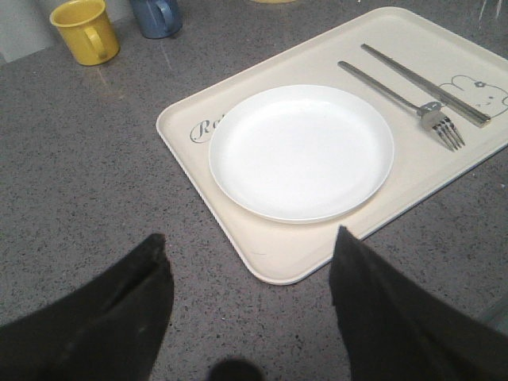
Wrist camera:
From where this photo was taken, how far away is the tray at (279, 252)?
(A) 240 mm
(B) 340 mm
B
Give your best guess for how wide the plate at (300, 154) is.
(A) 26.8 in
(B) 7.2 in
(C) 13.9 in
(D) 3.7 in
B
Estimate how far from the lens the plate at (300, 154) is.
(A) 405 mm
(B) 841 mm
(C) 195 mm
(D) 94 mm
A
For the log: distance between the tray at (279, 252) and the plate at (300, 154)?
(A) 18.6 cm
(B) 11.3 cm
B
